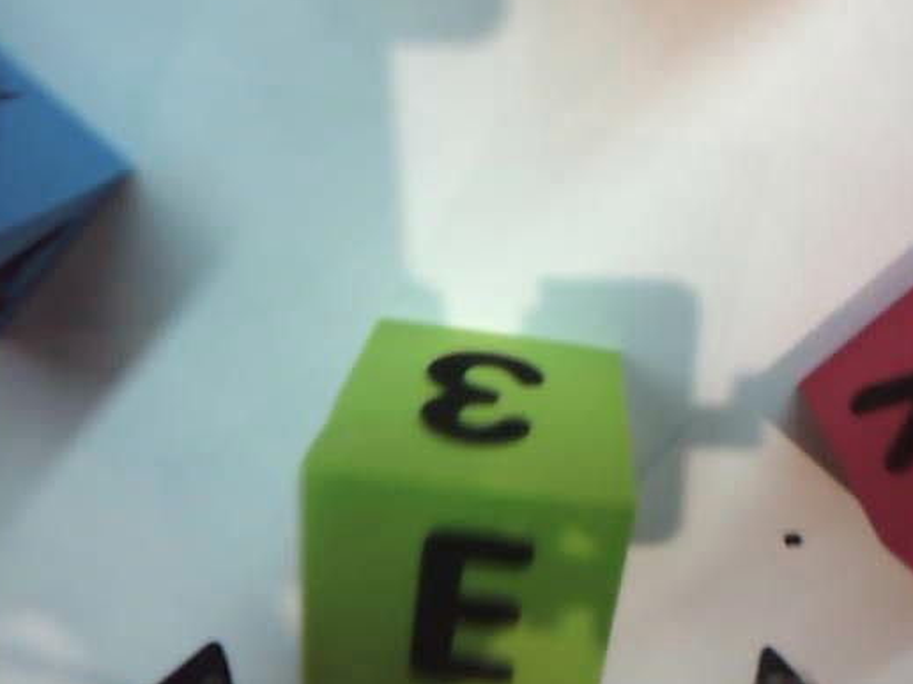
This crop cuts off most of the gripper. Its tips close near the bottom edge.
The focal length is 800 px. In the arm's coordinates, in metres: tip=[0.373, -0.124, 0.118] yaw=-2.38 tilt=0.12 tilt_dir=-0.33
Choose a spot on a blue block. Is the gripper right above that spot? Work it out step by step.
Blue block: pixel (48, 168)
Going straight down, the gripper lands at: (514, 537)
Error right in the picture ~ -0.079 m
Error up in the picture ~ 0.048 m
Picture right, in the arm's axes = (cos(yaw), sin(yaw)) = (cos(-2.38), sin(-2.38)) = (-0.724, -0.690)
Picture up, in the arm's axes = (-sin(yaw), cos(yaw)) = (0.690, -0.724)
Move = error right * picture right + error up * picture up = -0.079 * (-0.724, -0.690) + 0.048 * (0.690, -0.724) = (0.090, 0.020) m
Target = tip + move = (0.373, -0.124) + (0.090, 0.020) = (0.463, -0.104) m
Length of the move = sqrt(0.090**2 + 0.020**2) = 0.092 m
Lined up (within 0.02 m)? 0.092 >= 0.02, so no
